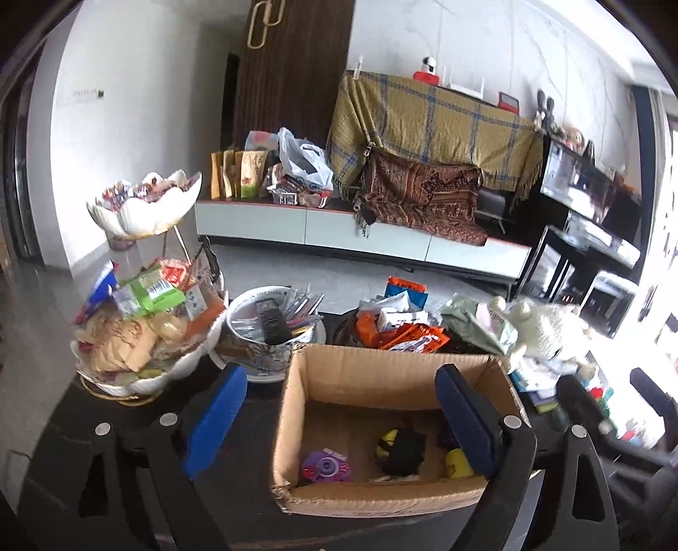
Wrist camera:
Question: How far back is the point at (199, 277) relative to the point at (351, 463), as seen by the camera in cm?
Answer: ~8.7 cm

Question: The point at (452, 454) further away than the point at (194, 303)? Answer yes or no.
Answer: No

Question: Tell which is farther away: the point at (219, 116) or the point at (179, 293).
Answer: The point at (219, 116)

